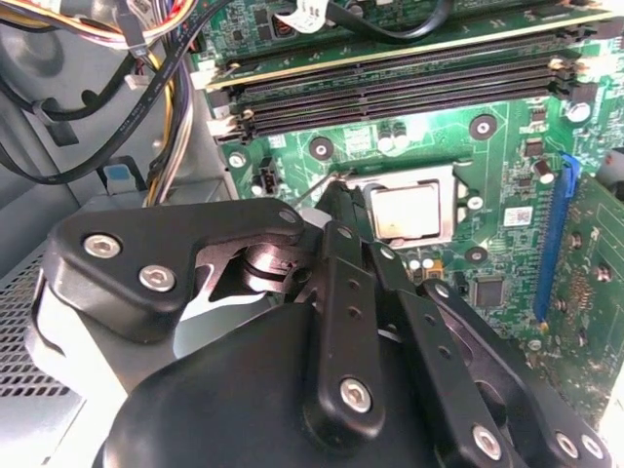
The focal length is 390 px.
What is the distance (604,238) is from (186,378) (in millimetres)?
167

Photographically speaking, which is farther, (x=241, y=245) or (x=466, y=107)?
(x=466, y=107)

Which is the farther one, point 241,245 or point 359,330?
point 241,245

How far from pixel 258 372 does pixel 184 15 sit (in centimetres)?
12.9

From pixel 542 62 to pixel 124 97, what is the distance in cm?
19.5

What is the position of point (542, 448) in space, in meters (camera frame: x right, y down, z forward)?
(0.048, 0.045, 0.079)

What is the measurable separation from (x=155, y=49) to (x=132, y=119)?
0.033 meters

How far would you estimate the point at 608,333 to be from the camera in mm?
158

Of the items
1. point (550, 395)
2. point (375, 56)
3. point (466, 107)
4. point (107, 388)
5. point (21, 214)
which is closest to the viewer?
point (107, 388)

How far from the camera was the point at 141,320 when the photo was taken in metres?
0.067

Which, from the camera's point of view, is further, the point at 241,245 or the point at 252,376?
the point at 241,245

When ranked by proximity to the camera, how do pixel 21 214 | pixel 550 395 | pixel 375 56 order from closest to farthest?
pixel 550 395 → pixel 375 56 → pixel 21 214

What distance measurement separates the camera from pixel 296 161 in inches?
7.75

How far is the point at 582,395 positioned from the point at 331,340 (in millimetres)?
183

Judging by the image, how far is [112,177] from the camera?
0.738 feet

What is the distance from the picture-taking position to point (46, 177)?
16.3 centimetres

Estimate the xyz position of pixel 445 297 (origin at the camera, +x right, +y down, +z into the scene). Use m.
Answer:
(0.041, 0.020, 0.118)

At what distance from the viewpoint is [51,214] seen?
0.226 metres

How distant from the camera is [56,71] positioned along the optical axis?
19.5cm

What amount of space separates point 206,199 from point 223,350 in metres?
0.140

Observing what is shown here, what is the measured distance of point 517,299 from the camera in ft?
0.765

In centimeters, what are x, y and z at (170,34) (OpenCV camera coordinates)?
(-5.8, -8.1, 15.7)

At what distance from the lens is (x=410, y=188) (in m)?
0.191
